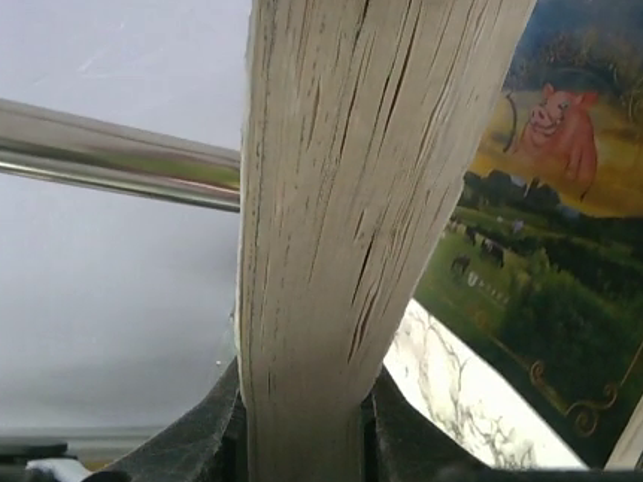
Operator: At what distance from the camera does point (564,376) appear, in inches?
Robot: Approx. 6.4in
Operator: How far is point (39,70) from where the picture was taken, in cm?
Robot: Approx. 51.0cm
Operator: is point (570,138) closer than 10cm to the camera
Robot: No
